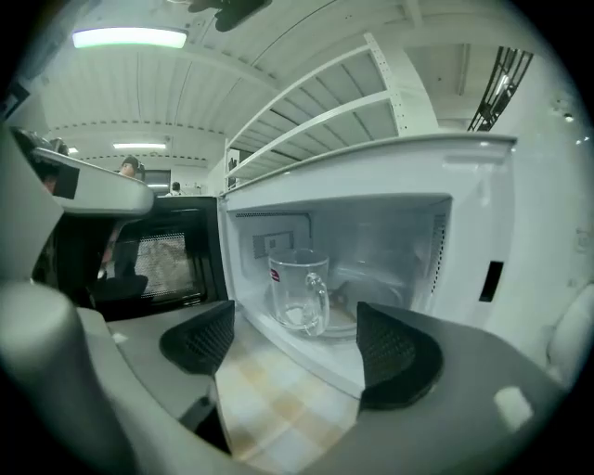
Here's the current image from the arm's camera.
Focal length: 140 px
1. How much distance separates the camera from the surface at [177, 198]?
18.5 cm
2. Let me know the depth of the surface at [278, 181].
12.8 cm
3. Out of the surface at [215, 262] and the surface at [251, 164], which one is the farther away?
the surface at [251, 164]
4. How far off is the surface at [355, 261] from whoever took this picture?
35.1 cm
